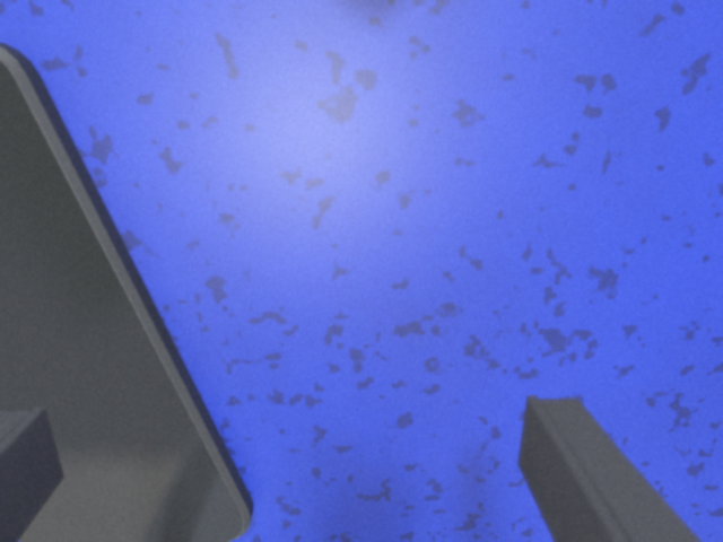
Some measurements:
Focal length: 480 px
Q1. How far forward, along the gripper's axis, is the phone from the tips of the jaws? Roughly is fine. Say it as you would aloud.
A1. four centimetres

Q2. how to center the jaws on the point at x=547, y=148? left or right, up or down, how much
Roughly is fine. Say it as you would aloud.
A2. six centimetres to the right and four centimetres up

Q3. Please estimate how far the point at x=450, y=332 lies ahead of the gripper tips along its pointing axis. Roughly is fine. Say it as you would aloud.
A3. five centimetres

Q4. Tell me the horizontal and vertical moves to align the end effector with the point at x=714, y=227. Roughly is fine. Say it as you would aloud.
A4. eleven centimetres to the right and two centimetres up

